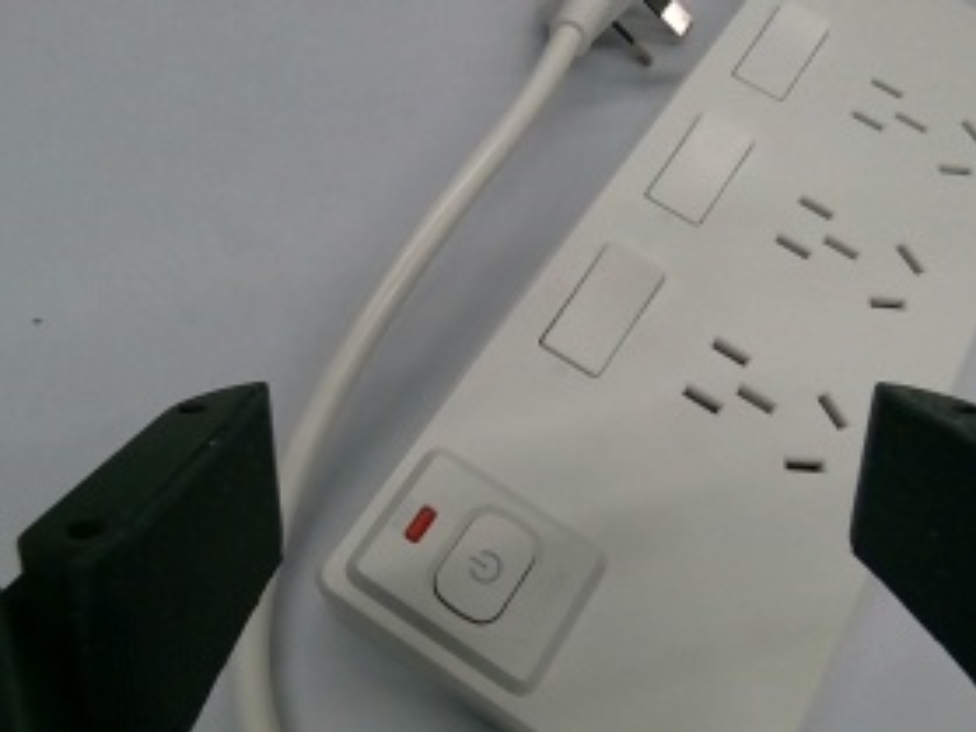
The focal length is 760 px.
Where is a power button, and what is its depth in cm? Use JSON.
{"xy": [488, 558], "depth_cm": 13.2}
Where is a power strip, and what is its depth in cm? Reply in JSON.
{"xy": [592, 551], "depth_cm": 13.6}
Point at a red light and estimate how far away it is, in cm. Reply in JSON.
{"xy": [421, 520], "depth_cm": 13.4}
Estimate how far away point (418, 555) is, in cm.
13.2
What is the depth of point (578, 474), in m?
0.142
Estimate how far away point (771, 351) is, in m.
0.155
